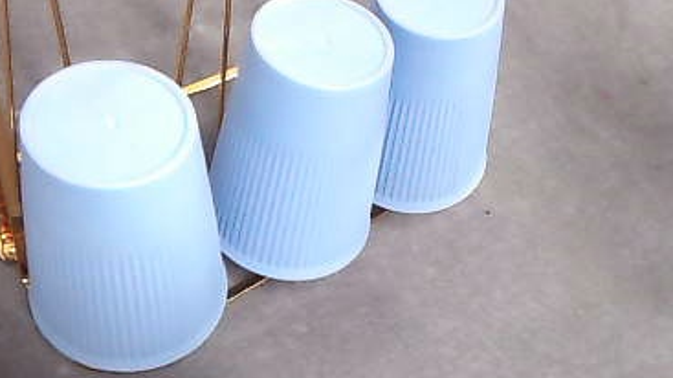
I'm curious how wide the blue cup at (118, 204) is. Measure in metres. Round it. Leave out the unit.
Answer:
0.07
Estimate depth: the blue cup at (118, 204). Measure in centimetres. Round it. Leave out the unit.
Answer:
28
